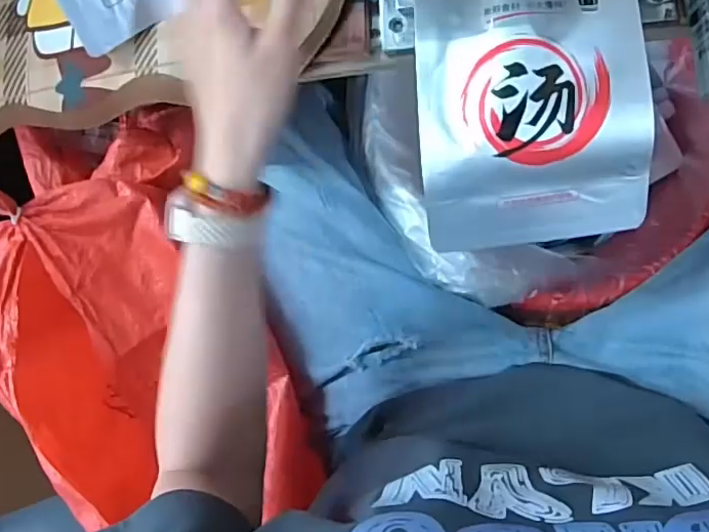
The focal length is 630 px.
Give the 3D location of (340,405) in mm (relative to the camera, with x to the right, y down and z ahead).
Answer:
(-14, 122, 539)

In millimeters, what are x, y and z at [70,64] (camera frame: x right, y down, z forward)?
(-250, -159, 483)

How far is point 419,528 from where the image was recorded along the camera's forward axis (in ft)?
0.880

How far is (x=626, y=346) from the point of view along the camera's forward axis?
50.1 centimetres

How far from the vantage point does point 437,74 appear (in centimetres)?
32.8

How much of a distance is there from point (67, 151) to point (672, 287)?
0.667 metres

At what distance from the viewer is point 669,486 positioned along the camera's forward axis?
295mm

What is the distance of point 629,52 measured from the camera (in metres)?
0.305

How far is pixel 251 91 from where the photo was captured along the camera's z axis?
1.068 feet

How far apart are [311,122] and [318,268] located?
154 mm

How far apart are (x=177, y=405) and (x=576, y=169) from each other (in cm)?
27.6

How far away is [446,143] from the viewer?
33.3 centimetres

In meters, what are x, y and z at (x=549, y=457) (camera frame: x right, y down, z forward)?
(0.109, 0.116, 0.344)

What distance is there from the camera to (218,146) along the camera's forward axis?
1.111ft

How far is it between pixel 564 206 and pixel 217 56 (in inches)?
8.41

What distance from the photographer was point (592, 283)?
0.537 m
